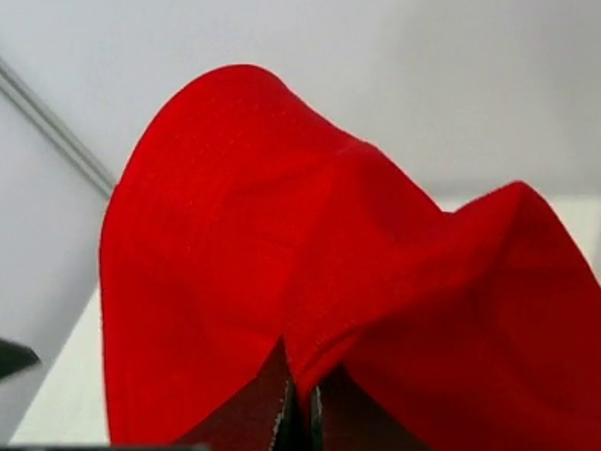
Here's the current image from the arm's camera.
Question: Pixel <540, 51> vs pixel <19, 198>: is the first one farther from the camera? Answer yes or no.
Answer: no

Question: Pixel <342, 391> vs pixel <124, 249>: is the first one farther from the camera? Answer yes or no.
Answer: no

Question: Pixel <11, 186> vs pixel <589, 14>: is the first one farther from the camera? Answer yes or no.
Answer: yes

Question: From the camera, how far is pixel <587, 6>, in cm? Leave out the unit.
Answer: 57.9

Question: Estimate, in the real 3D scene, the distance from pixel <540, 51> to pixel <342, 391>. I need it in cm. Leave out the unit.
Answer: 62.2

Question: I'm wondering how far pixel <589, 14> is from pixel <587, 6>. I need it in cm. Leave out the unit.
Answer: 0.8

